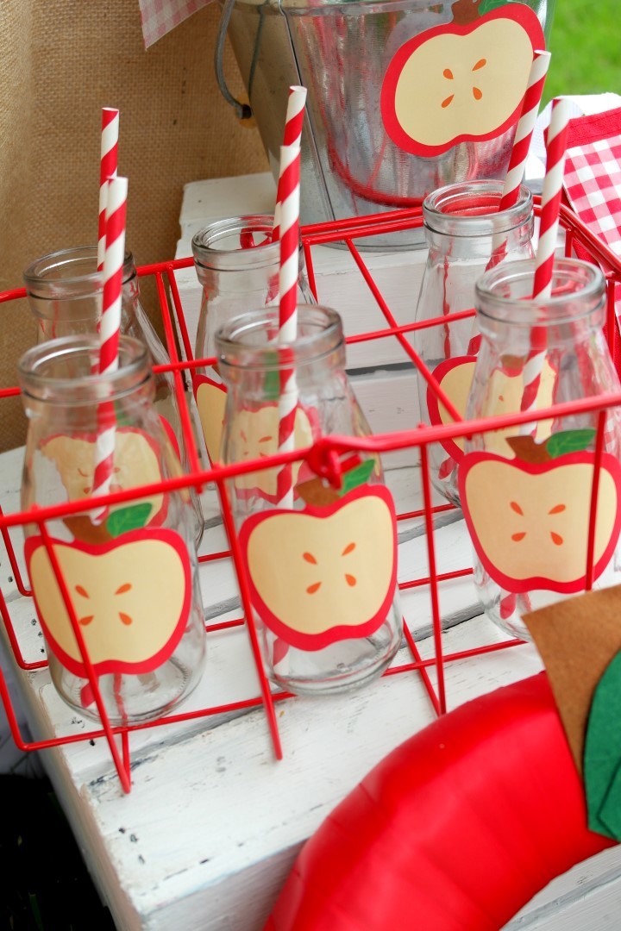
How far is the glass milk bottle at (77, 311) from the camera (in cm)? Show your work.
Edge pixels: (88, 247), (197, 548)
Actual size ≈ 13.4 cm
Size in pixels = √((197 - 88)² + (548 - 247)²) = 320 px
Focal length ≈ 1110 px
Depth = focal length × actual size / size in pixels = 1110 × 13.4 / 320 = 46.5 cm
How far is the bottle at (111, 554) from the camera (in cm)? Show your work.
Edge pixels: (89, 336), (128, 724)
Actual size ≈ 13.9 cm
Size in pixels = √((128 - 89)² + (724 - 336)²) = 390 px
Depth = focal length × actual size / size in pixels = 1110 × 13.9 / 390 = 39.6 cm
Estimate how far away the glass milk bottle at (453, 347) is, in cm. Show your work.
Edge pixels: (478, 180), (457, 506)
Actual size ≈ 14.0 cm
Size in pixels = √((478 - 457)² + (506 - 180)²) = 327 px
Depth = focal length × actual size / size in pixels = 1110 × 14.0 / 327 = 47.5 cm
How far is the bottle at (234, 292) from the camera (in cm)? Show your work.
Edge pixels: (213, 222), (217, 463)
Actual size ≈ 10.3 cm
Size in pixels = √((217 - 213)² + (463 - 222)²) = 241 px
Depth = focal length × actual size / size in pixels = 1110 × 10.3 / 241 = 47.4 cm
